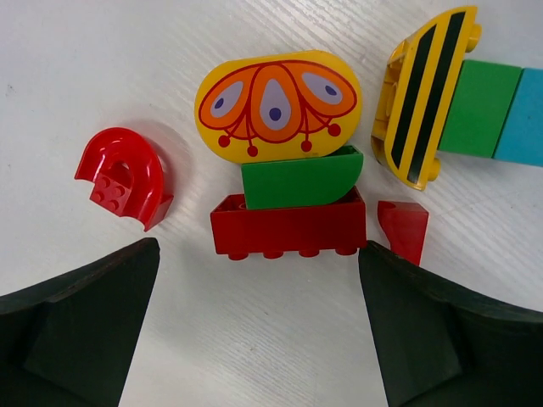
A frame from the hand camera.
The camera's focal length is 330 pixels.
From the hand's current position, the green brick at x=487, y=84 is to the right.
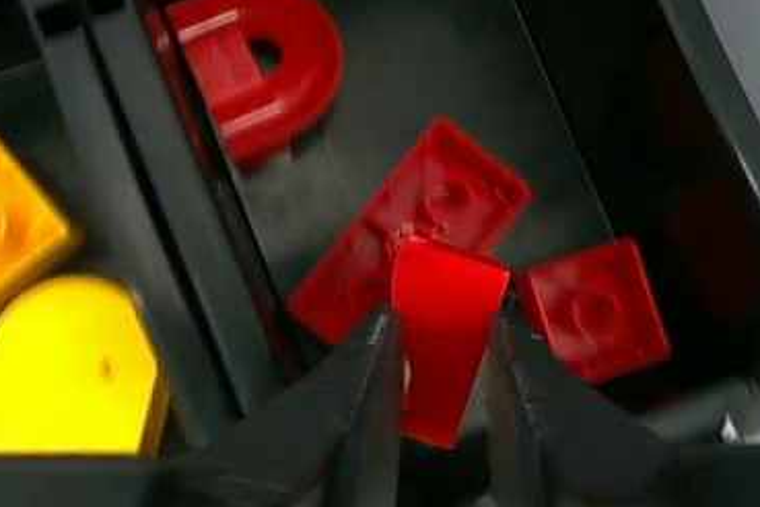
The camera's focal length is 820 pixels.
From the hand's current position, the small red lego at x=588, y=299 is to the right.
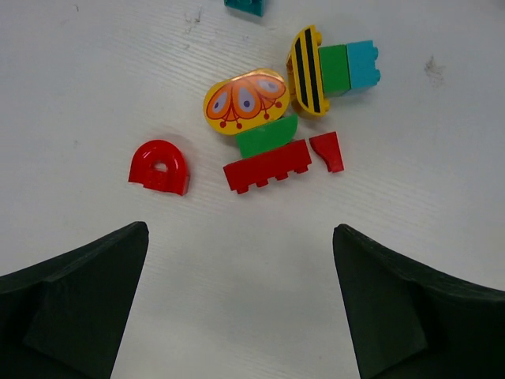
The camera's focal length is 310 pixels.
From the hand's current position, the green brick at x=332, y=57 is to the right.
